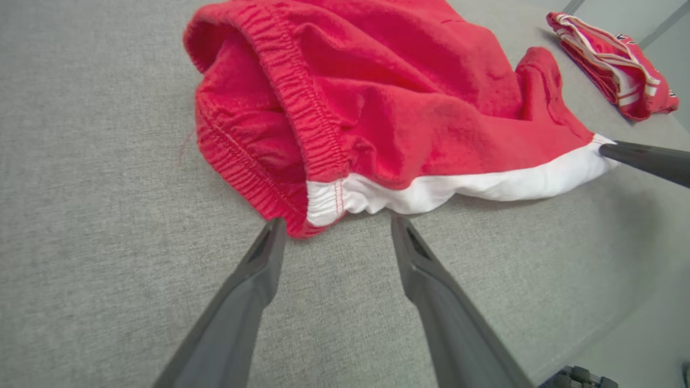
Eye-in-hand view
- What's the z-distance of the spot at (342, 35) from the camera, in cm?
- 11.6 centimetres
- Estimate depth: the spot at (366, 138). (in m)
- 0.128 metres
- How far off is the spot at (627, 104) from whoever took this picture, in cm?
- 29.9 centimetres
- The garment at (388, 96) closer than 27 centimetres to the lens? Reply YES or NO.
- YES
